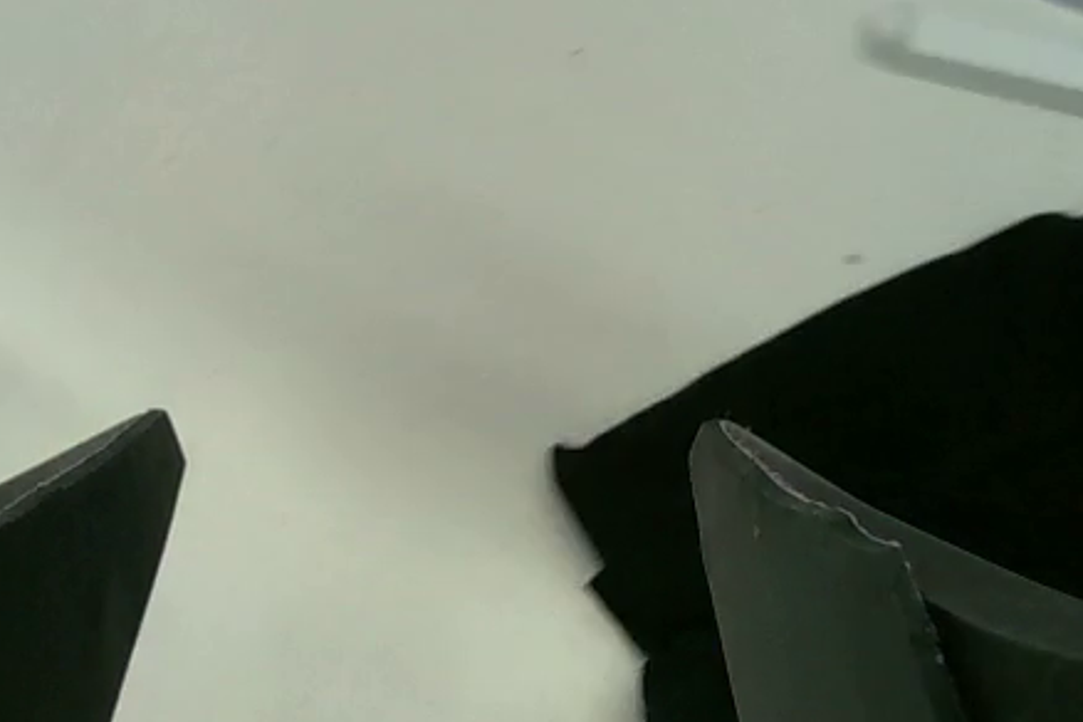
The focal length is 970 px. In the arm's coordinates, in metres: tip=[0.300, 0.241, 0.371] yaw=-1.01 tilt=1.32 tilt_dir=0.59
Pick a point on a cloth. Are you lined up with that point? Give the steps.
Cloth: pixel (1044, 394)
Where the gripper would land if it went straight down: (529, 666)
Error right in the image ≈ 0.245 m
Error up in the image ≈ 0.116 m
Image right, in the arm's axes = (cos(yaw), sin(yaw)) = (cos(-1.01), sin(-1.01)) = (0.532, -0.847)
Image up, in the arm's axes = (-sin(yaw), cos(yaw)) = (0.847, 0.532)
Move = error right · image right + error up · image up = 0.245 · (0.532, -0.847) + 0.116 · (0.847, 0.532) = (0.229, -0.146) m
New position = tip + move = (0.300, 0.241) + (0.229, -0.146) = (0.529, 0.095) m
Length of the move = √(0.229² + (-0.146)²) = 0.272 m
Lined up (within 0.02 m)? 0.272 ≥ 0.02, so no
